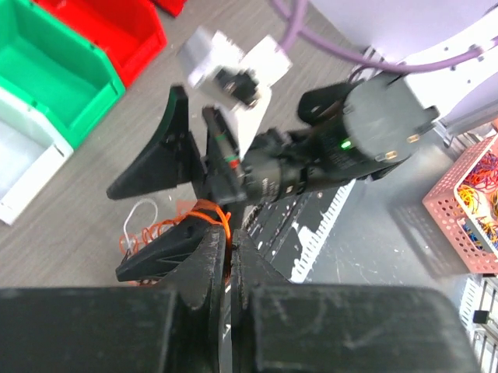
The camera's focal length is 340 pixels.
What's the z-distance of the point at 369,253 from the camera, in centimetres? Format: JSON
{"estimate_cm": 64.3}
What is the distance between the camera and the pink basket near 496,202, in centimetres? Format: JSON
{"estimate_cm": 84.0}
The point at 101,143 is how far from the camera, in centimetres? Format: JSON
{"estimate_cm": 48.1}
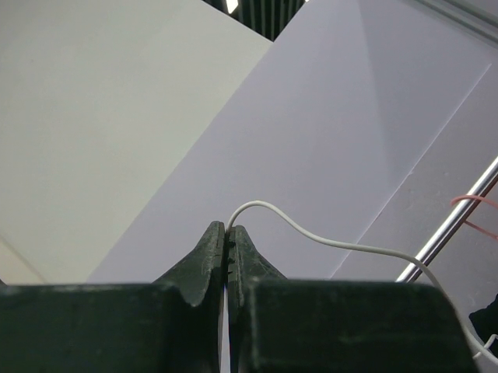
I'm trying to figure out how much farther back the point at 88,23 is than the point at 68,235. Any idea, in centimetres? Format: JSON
{"estimate_cm": 13.6}
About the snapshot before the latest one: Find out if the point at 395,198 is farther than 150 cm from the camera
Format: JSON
{"estimate": false}
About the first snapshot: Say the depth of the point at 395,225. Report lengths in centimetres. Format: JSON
{"estimate_cm": 69.6}
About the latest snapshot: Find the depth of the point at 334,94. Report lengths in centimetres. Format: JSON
{"estimate_cm": 65.2}
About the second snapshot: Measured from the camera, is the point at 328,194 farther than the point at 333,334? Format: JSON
{"estimate": true}
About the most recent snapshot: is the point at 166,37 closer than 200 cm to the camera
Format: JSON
{"estimate": true}
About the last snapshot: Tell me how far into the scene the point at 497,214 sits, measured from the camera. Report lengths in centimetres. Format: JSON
{"estimate_cm": 58.5}
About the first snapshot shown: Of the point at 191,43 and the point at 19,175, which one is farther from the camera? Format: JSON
{"estimate": "point at 19,175"}
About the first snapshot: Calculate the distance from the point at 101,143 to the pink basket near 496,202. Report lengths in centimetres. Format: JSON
{"estimate_cm": 89.7}
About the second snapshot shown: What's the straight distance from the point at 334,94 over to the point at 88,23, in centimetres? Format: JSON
{"estimate_cm": 66.7}
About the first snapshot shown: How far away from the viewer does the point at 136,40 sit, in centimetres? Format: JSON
{"estimate_cm": 55.0}
